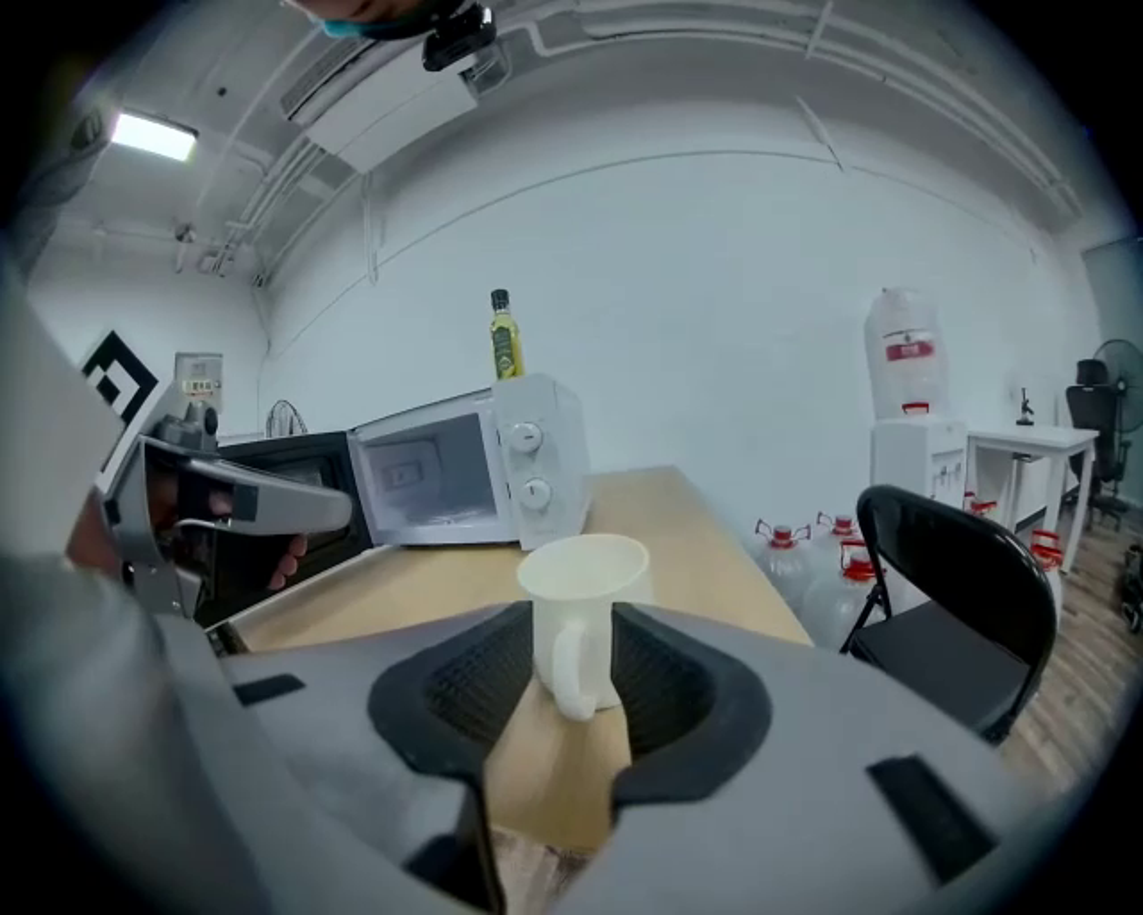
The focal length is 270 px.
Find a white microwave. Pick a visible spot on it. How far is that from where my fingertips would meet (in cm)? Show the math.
Where the fingertips would meet: at (554, 592), depth ≈ 10.7 cm
White microwave: at (490, 465), depth ≈ 39.3 cm
Ahead = object depth - fingertip depth = 39.3 - 10.7 = 28.6 cm
Right of the fingertips ≈ -11.4 cm
Down from the fingertips ≈ -5.3 cm
Straight-line distance = √(ahead² + right² + down²) = √(28.6² + (-11.4)² + (-5.3)²) = 31.2 cm
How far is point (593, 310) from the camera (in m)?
0.950
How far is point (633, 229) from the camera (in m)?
0.862
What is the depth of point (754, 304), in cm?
80.3
